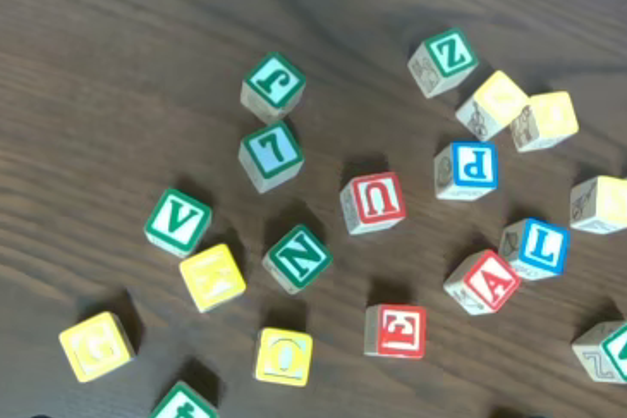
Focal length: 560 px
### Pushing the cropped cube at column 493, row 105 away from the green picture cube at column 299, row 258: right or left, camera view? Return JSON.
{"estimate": "right"}

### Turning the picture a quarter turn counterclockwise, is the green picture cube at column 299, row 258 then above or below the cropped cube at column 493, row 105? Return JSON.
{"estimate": "below"}

